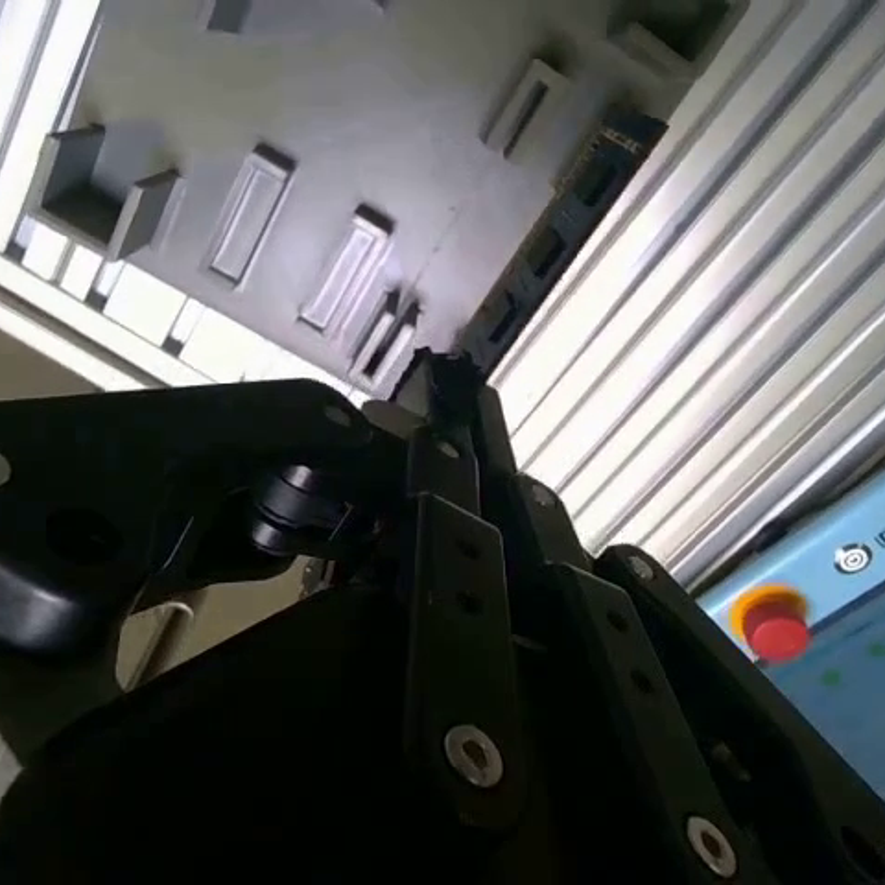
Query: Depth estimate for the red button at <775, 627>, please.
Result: ~13.6 inches
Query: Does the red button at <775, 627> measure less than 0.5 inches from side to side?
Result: No
